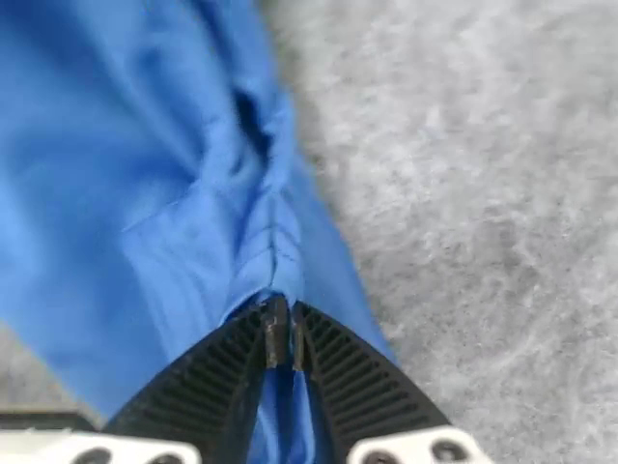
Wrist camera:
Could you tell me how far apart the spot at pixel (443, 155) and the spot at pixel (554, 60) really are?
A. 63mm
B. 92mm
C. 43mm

C

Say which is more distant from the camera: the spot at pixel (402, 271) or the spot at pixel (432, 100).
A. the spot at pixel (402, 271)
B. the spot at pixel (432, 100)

A

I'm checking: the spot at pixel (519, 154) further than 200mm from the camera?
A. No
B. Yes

A

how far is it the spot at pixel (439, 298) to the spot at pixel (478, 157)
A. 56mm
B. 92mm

A

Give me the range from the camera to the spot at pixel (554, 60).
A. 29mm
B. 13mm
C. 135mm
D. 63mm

C

